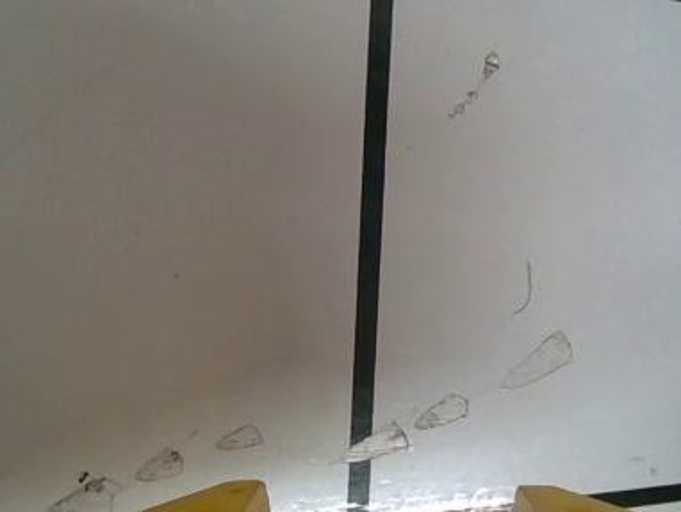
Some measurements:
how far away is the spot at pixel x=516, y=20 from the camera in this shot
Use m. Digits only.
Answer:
0.121
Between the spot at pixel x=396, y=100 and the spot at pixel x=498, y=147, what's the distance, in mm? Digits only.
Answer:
20
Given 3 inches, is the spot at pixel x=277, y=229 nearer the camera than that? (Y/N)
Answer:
N
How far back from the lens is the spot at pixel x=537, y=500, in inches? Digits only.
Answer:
3.2
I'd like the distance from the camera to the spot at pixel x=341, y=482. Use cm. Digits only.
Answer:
12.2
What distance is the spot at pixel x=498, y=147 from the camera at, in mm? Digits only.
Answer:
123
